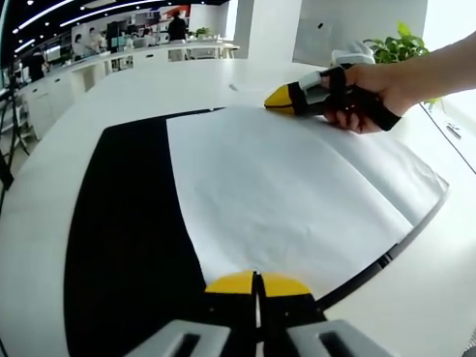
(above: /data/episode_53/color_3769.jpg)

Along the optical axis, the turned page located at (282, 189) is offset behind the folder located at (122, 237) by 43 mm.
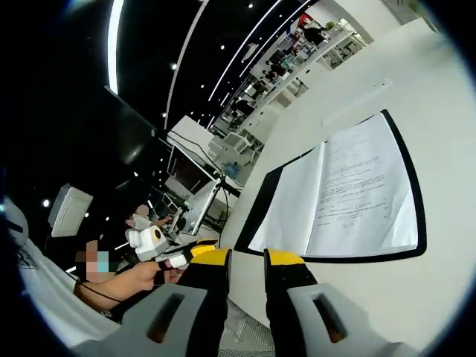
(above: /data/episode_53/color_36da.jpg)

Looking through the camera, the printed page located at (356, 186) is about 220 mm away.
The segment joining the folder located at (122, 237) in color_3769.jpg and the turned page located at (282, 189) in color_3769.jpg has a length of 142 mm.
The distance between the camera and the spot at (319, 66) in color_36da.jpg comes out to 1562 mm.
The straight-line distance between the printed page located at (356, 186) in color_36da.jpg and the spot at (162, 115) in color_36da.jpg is 4494 mm.
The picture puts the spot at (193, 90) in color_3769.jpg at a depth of 423 mm.
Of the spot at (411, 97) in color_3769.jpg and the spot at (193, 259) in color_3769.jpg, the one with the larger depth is the spot at (411, 97) in color_3769.jpg.
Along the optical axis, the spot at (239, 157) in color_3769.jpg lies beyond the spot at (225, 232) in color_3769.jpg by 73 mm.
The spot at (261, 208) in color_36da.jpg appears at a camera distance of 493 mm.
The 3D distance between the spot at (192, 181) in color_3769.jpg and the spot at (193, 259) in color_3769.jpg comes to 80 mm.
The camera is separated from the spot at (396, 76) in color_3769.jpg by 169 mm.
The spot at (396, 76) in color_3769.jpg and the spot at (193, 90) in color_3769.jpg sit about 395 mm from each other.
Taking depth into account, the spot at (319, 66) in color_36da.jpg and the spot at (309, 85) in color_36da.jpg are 373 mm apart.
